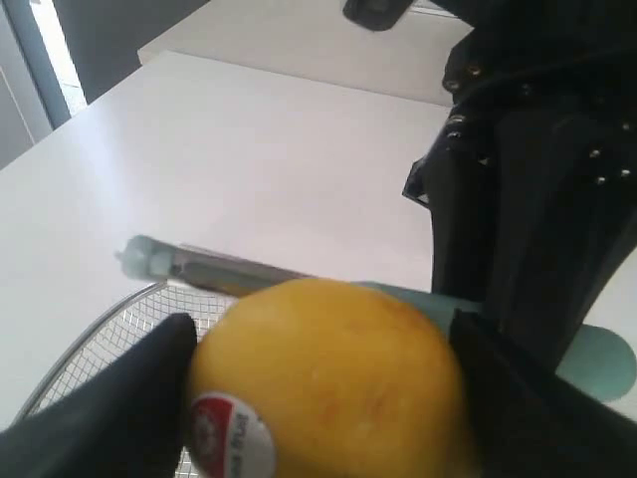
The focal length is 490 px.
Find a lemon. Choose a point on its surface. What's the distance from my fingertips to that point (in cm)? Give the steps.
Where the fingertips would meet: at (323, 347), depth ≈ 12.0 cm
Lemon: at (348, 377), depth ≈ 8.0 cm
Forward = object depth − fingertip depth = 8.0 − 12.0 = -4.0 cm
Right of the fingertips ≈ 0.4 cm
Down from the fingertips ≈ -0.6 cm
Distance = √(forward² + right² + down²) = √((-4.0)² + 0.4² + (-0.6)²) = 4.1 cm
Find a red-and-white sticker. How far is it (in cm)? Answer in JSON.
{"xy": [231, 440], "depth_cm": 6.8}
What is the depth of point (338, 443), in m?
0.073
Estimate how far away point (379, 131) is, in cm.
60.9
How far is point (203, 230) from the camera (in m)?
0.480
